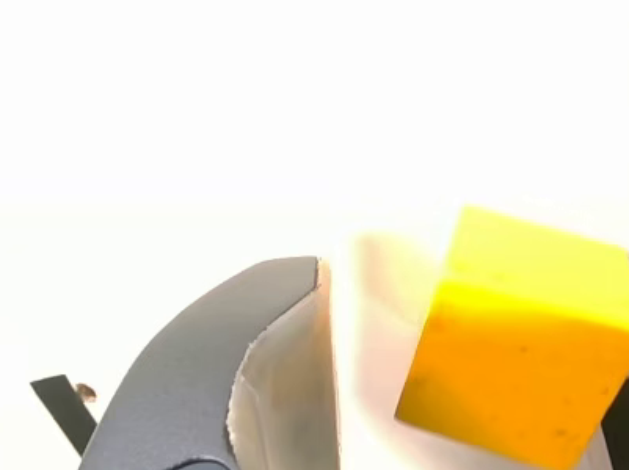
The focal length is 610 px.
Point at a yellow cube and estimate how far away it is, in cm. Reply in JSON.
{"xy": [534, 336], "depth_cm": 12.1}
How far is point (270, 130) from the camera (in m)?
0.156
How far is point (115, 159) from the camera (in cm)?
17.4
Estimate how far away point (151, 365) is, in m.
0.090
